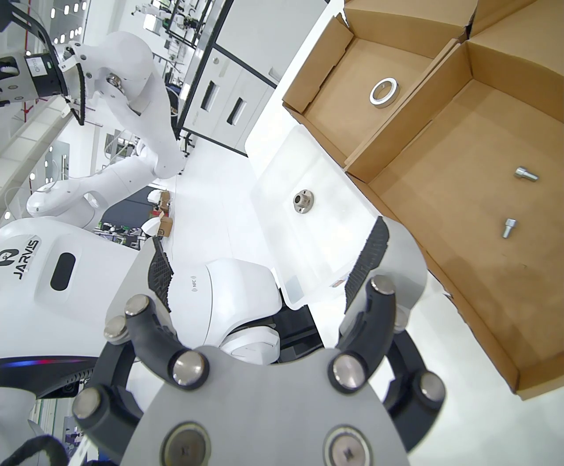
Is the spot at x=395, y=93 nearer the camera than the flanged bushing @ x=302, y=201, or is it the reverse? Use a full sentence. Between the spot at x=395, y=93 and the flanged bushing @ x=302, y=201, the one that comes first in depth is the spot at x=395, y=93.
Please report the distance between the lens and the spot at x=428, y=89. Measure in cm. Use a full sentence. The spot at x=428, y=89 lies at roughly 26.7 centimeters from the camera.
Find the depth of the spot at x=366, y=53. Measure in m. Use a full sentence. From where the picture was taken, the spot at x=366, y=53 is about 0.429 meters away.
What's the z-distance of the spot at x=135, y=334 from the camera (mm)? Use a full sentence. The distance between the lens and the spot at x=135, y=334 is 68 millimeters.
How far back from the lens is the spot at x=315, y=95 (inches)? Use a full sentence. Relative to the camera, the spot at x=315, y=95 sits at a depth of 21.0 inches.
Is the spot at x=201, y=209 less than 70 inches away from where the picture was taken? Nope.
